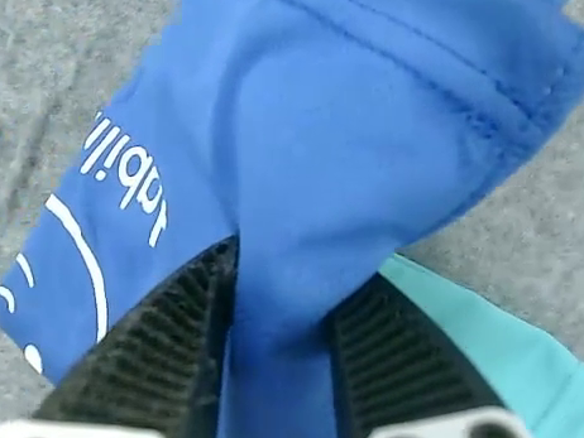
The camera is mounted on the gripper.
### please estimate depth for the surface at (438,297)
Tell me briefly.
Estimated at 10.3 in.

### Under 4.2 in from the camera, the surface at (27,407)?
Nope

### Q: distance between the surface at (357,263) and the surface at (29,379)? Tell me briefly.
~7.1 in

